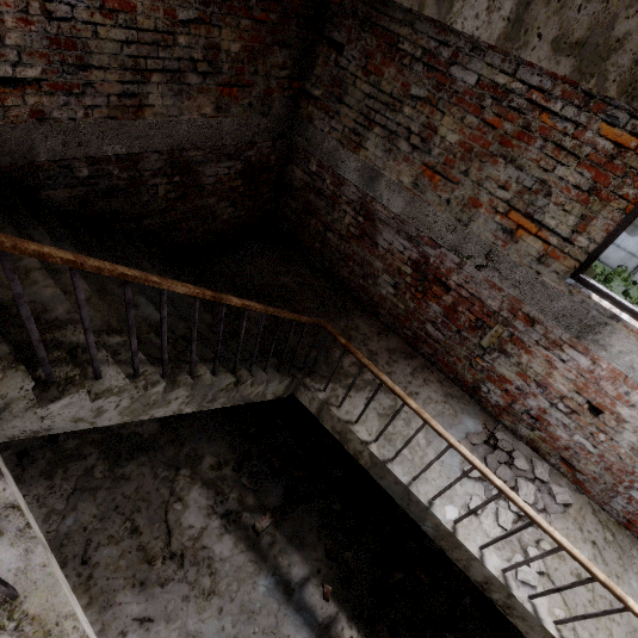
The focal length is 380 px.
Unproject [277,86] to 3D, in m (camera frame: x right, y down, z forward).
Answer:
(-0.48, -2.67, 4.50)

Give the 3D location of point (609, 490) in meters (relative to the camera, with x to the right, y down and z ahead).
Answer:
(3.04, 1.80, 3.88)

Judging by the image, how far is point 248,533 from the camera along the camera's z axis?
4.57 meters

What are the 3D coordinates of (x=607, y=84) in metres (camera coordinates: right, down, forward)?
(1.26, -1.02, 1.69)

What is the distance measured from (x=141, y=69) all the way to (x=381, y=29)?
230 cm

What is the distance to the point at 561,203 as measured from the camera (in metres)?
3.32

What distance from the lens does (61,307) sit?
7.76 ft

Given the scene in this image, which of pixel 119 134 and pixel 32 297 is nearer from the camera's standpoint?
pixel 32 297

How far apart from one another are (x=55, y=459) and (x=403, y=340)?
4.58 meters

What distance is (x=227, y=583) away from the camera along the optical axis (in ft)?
13.7

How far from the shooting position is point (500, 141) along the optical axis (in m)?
3.48

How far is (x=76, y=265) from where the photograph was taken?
1.55m

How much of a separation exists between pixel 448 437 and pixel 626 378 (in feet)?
5.88

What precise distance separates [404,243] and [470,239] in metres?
0.79

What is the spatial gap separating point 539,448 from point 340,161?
410 cm

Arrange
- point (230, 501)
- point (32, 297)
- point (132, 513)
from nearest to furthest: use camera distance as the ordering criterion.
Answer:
point (32, 297) < point (132, 513) < point (230, 501)

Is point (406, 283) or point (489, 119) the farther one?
point (406, 283)

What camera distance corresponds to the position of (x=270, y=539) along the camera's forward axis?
181 inches

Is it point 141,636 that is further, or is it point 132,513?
point 132,513

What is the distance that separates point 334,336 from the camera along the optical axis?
3.64 m

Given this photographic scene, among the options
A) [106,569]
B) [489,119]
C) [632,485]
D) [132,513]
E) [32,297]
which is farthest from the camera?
[132,513]

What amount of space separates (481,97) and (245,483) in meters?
4.98

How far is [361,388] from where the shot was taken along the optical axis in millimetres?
4313
